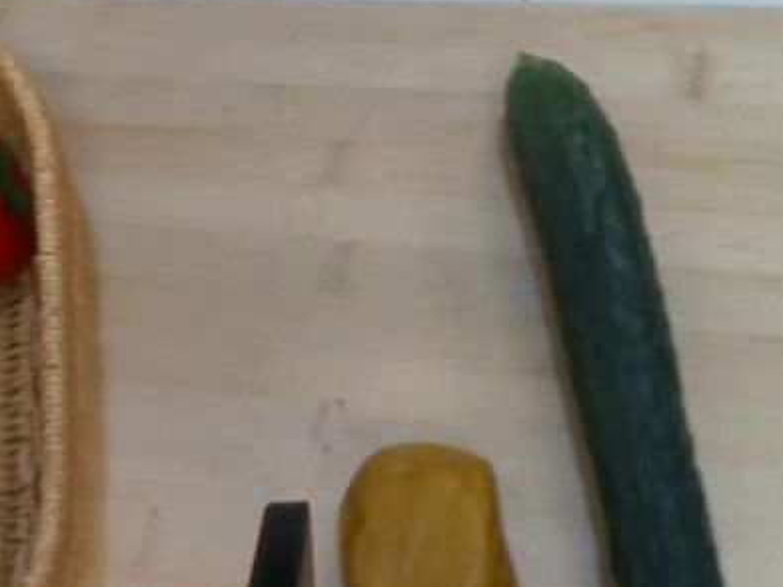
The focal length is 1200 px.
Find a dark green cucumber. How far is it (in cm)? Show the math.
Pixel: (578, 186)
Opposite edges: (575, 399), (679, 377)
Span in pixels = sqrt((679 - 575)^2 + (399 - 377)^2) = 106 px
Real span: about 3.6 cm
Distance = focal length * real span / span in pixels = 1200 * 3.6 / 106 = 40.8 cm
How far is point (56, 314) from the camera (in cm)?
43.3
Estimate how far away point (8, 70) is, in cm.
48.0
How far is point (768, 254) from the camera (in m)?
0.459
